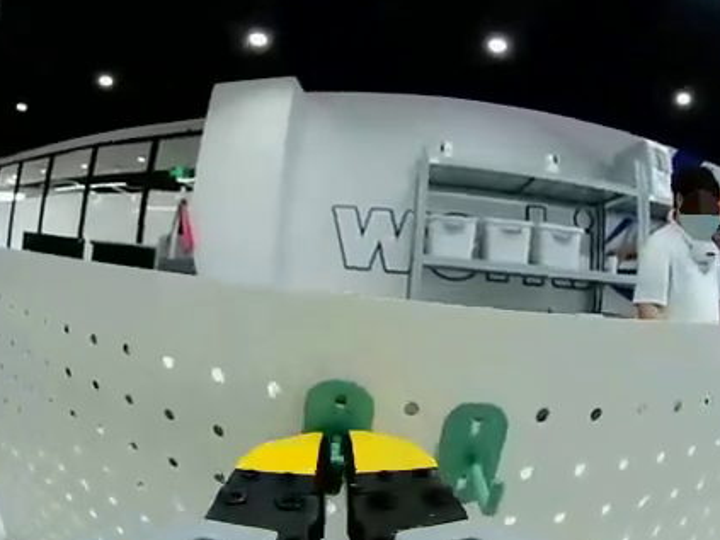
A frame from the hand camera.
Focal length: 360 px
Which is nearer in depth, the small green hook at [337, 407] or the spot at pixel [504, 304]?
the small green hook at [337, 407]
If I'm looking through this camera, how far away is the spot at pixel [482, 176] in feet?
7 feet
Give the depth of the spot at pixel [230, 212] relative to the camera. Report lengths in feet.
8 feet
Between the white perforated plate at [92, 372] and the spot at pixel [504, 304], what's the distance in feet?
8 feet
